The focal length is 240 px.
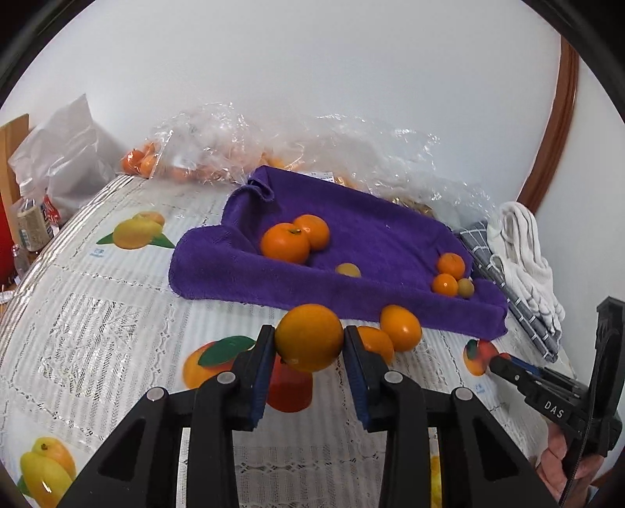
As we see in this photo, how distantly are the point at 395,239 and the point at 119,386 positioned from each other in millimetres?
351

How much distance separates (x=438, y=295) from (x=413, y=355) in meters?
0.06

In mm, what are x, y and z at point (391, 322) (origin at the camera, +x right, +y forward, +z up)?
(65, 178, -40)

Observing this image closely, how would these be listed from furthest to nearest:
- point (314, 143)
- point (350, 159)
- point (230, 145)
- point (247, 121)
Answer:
point (350, 159), point (314, 143), point (247, 121), point (230, 145)

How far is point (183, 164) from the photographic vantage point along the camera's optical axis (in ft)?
0.88

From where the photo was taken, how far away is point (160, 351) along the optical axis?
0.13 m

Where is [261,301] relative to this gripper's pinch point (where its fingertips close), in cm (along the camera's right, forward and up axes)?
(-3.5, 4.9, 1.2)

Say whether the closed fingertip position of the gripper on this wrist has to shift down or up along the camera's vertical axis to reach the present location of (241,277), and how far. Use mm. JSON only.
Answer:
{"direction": "up", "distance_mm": 31}

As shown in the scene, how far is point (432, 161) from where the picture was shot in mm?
367

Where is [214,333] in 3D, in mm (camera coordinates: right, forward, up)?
(-64, 151, -42)

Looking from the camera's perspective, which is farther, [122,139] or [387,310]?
[122,139]

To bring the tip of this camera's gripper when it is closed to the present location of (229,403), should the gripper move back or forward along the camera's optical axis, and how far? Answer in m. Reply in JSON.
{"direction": "back", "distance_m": 0.063}

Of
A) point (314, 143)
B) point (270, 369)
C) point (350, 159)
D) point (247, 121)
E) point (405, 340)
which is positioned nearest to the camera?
point (270, 369)

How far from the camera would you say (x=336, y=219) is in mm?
322

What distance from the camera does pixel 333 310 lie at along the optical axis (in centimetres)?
18.7

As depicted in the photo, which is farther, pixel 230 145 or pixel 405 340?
pixel 230 145

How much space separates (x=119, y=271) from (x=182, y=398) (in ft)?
0.50

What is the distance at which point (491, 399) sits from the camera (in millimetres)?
164

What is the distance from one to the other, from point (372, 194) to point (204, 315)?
0.30 meters

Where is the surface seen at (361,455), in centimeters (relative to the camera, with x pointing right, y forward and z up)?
(3.2, 11.3, -11.3)

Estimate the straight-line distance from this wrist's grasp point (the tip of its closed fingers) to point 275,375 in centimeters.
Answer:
4.0

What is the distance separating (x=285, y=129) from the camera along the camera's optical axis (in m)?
0.36

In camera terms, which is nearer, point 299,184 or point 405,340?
point 405,340

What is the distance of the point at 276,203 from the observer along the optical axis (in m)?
0.30

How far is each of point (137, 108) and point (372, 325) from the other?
0.55m

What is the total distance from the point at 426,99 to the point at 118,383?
59.6 centimetres

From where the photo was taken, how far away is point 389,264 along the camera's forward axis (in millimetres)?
274
